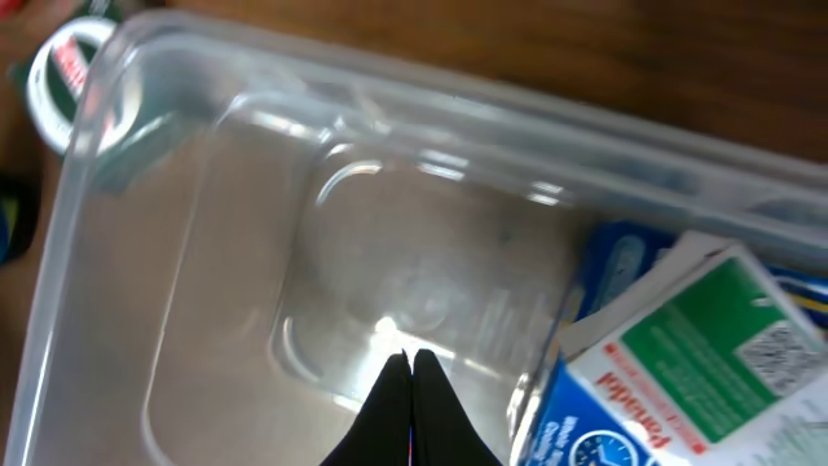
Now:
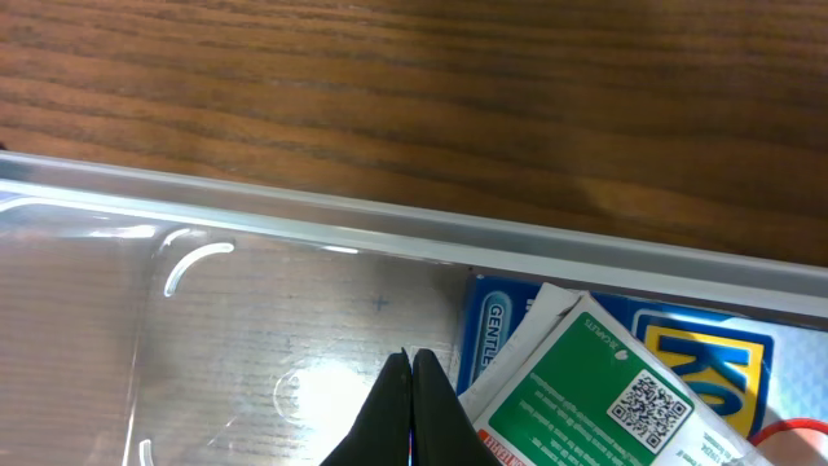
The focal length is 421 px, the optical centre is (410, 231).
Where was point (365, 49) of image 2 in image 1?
out of view
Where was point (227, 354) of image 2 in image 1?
[364, 262]
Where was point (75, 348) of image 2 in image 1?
[243, 239]
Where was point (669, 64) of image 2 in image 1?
out of view
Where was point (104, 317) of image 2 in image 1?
[267, 217]
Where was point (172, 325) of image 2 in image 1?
[322, 231]
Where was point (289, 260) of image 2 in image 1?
[427, 188]
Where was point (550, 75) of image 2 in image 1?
[713, 36]
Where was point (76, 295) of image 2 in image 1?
[248, 195]
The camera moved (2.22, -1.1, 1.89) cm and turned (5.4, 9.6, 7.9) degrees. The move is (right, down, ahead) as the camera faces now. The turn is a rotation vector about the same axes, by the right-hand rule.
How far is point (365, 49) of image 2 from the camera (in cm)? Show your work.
Same point in image 1: out of view, so can't triangulate
Depth by eye ≈ 16.1 cm
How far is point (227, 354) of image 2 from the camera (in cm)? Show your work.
Same point in image 1: (364, 262)
Lens distortion: small
Corrected for the turn = (364, 262) rotated by (-5.4, -9.6, -7.9) degrees = (298, 315)
Disparity in x = 298 − 227 = 71 px
Pixels from centre = 298 − 410 = -112 px
Depth = (focal length × move right − pixels from centre × move ahead) / disparity = (421 × 2.22 − (-112) × 1.89) / 71 = (934.62 − (-211.68)) / 71 = 1146.3 / 71 = 16.1 cm
